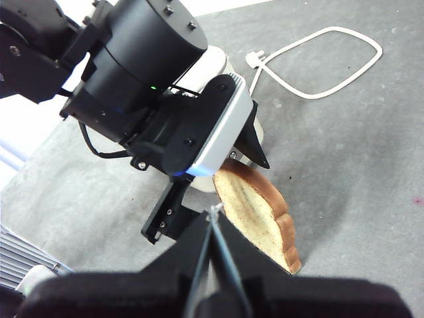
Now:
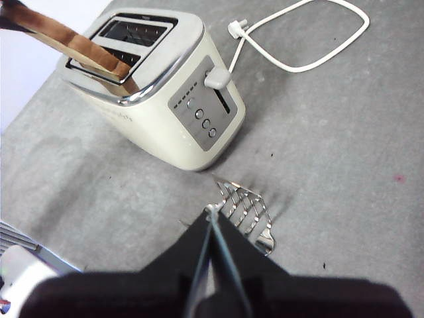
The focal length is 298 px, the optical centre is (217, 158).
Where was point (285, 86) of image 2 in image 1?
[301, 112]
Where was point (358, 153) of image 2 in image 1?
[375, 176]
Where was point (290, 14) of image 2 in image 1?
[305, 45]
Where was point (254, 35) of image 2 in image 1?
[270, 65]
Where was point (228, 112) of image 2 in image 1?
hidden
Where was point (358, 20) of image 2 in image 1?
[371, 50]
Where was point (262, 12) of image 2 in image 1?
[278, 43]
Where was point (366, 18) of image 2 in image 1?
[378, 48]
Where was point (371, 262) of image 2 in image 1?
[393, 284]
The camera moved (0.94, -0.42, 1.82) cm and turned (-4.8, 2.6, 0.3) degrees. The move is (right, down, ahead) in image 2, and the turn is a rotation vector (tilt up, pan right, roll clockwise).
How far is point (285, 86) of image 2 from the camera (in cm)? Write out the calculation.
Match in image 1: (301, 112)
Lens distortion: small
With the camera's turn undone = (301, 112) rotated by (4.8, -2.6, -0.3) degrees = (288, 86)
Shift in x = 288 - 285 = 3 px, too small to triangulate
Estimated depth ≈ 49.2 cm
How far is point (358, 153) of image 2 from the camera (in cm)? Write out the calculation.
Match in image 1: (375, 176)
Lens distortion: small
With the camera's turn undone = (375, 176) rotated by (4.8, -2.6, -0.3) degrees = (358, 150)
Shift in y = 150 - 153 = -3 px, too small to triangulate
Estimated depth ≈ 38.2 cm
